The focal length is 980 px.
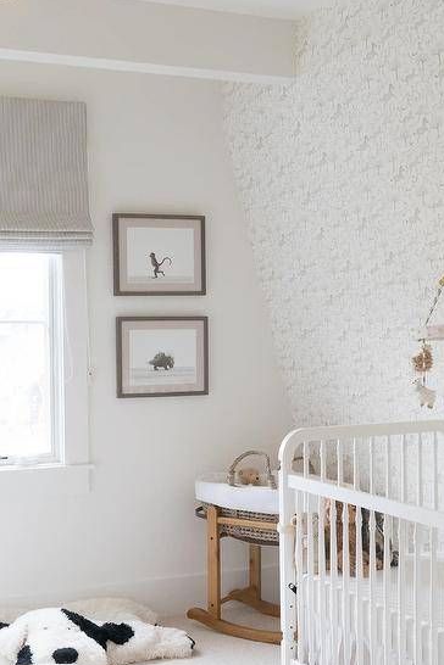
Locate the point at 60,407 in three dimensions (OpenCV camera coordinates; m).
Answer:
(-0.65, 0.30, 3.95)

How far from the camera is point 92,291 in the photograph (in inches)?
157

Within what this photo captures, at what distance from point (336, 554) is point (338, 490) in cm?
21

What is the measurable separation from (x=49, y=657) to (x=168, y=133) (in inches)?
84.1

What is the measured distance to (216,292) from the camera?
4.22 metres

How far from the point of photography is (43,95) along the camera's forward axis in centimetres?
391

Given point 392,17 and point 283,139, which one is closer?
point 392,17

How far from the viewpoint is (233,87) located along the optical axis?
400 centimetres

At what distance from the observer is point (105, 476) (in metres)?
4.03

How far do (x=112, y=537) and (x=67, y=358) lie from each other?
2.54 feet

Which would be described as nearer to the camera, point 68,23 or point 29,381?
point 68,23

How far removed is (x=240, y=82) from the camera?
12.6ft

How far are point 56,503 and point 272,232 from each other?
1410mm

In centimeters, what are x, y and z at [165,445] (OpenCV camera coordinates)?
(-24, 48, 415)

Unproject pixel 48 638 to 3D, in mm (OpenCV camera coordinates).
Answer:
(-601, 1060, 3355)

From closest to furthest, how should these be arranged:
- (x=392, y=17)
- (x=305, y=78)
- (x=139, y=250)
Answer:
1. (x=392, y=17)
2. (x=305, y=78)
3. (x=139, y=250)

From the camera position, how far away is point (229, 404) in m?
4.26

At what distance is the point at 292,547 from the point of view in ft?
9.59

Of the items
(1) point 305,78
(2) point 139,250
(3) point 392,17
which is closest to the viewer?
(3) point 392,17

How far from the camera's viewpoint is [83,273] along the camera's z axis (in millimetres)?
3953

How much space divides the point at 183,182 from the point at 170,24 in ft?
2.75

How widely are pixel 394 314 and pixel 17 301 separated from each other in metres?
1.51

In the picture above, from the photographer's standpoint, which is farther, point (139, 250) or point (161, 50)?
point (139, 250)
